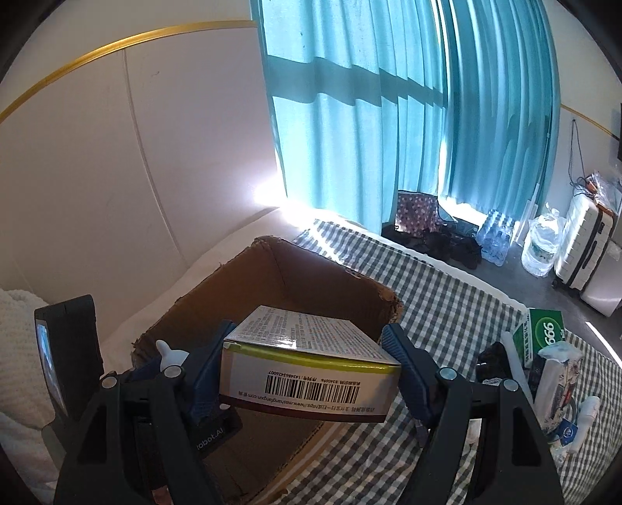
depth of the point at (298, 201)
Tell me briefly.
I'd say 85.1cm.
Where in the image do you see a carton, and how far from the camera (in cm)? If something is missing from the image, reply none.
(311, 369), 7.9cm
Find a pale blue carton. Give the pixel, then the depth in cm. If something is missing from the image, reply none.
none
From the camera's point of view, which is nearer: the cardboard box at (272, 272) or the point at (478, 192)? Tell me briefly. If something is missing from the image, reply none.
The cardboard box at (272, 272) is nearer.
